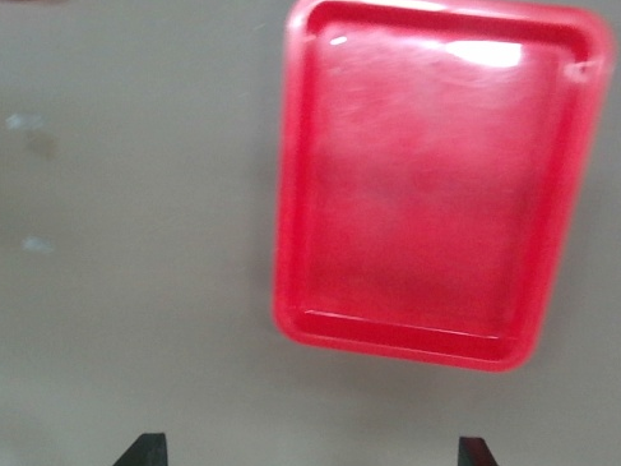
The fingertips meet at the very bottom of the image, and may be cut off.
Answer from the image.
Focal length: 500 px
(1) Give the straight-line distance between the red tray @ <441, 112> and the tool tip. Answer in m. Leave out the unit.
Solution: 0.359
